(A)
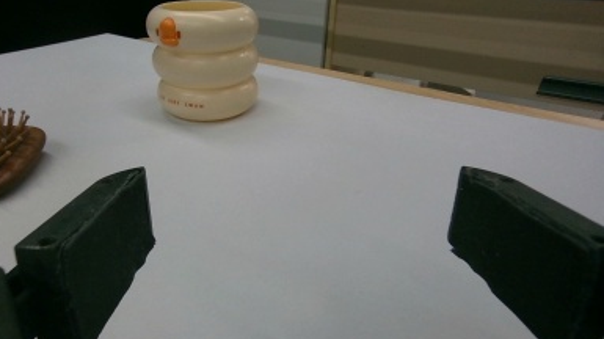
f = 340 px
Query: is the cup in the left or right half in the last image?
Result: left
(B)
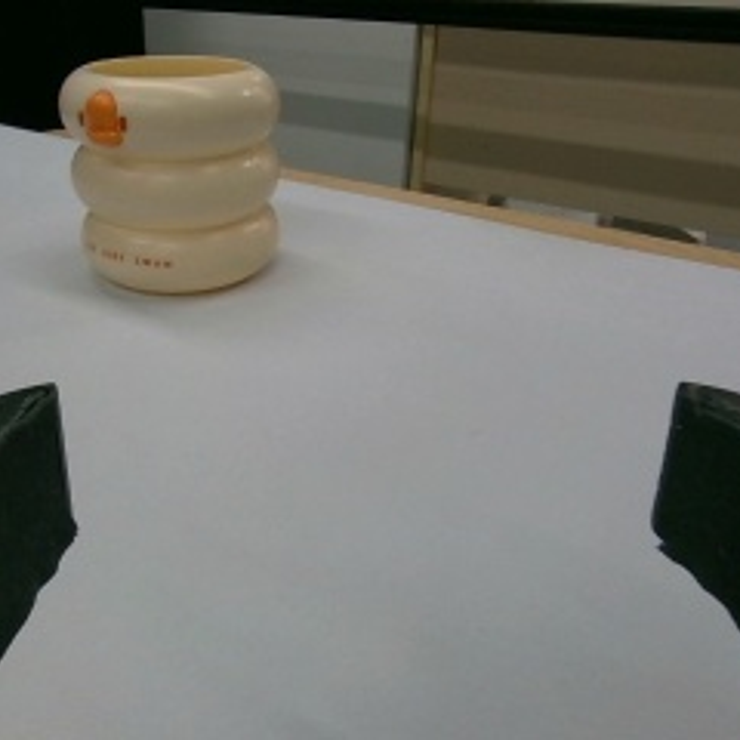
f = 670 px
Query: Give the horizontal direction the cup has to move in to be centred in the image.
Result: right
